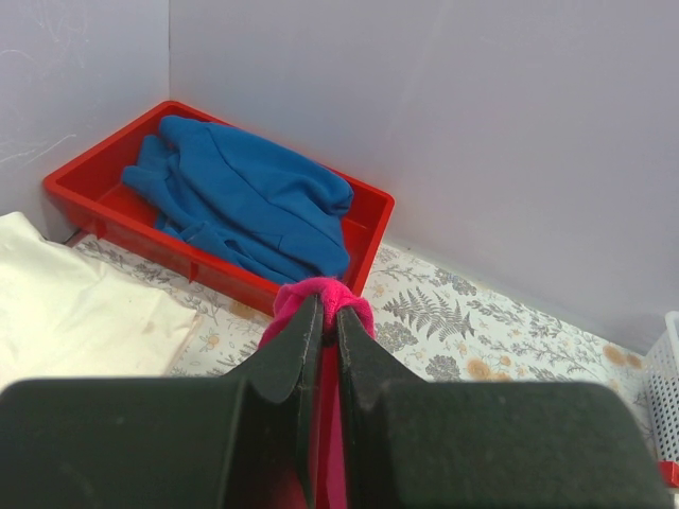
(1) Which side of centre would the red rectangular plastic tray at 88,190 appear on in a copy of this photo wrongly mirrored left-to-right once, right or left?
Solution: right
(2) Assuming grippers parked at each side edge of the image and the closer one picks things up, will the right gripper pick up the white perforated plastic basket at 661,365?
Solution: yes
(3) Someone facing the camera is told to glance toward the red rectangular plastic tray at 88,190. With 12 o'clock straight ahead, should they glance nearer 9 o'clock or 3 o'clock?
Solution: 3 o'clock
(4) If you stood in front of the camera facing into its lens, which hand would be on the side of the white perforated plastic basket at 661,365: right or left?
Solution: left
